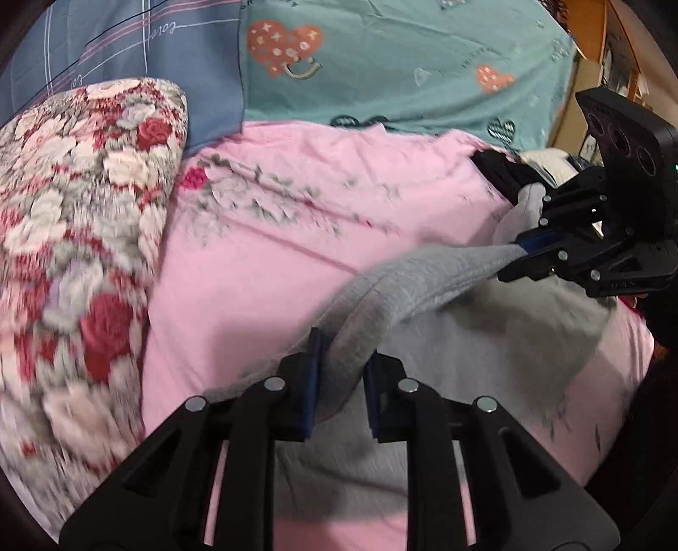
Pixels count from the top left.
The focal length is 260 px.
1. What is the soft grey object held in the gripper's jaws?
A piece of grey fabric
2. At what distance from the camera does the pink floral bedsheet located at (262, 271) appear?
27.7 centimeters.
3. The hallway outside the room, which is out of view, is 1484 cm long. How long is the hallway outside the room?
The hallway is 1484 cm long.
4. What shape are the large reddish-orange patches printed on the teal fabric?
Hearts
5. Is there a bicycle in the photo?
No, there is no bicycle in the photo.
